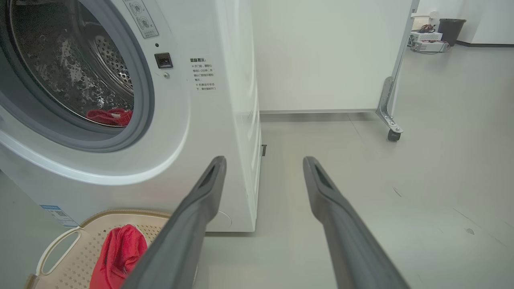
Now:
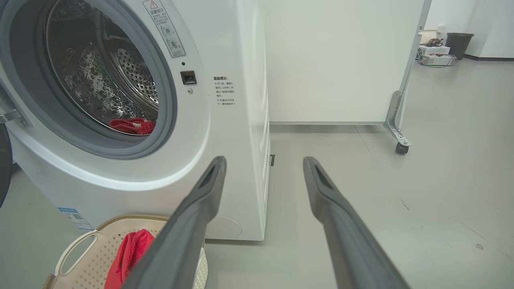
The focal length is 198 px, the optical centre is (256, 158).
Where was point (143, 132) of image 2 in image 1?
[123, 123]
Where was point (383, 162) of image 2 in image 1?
[375, 150]
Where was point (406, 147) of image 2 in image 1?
[398, 134]
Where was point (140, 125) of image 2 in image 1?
[120, 115]
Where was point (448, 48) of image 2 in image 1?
[440, 34]
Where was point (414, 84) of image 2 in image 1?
[406, 70]
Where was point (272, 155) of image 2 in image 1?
[263, 145]
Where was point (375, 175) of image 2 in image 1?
[367, 163]
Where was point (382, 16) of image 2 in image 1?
out of view
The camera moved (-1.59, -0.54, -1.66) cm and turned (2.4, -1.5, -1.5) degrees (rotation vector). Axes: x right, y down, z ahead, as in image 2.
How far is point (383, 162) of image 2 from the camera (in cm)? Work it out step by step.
Same point in image 1: (375, 150)
Lens distortion: small
Without the rotation = (375, 150) rotated by (-2.4, 1.5, 1.5) degrees = (382, 161)
Parallax in x = 382 − 383 = -1 px, too small to triangulate
Depth by eye ≈ 80.1 cm
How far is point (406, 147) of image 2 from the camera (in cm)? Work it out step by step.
Same point in image 1: (398, 134)
Lens distortion: small
Without the rotation = (398, 134) rotated by (-2.4, 1.5, 1.5) degrees = (406, 146)
Parallax in y = 146 − 147 = -1 px, too small to triangulate
Depth by eye ≈ 79.9 cm
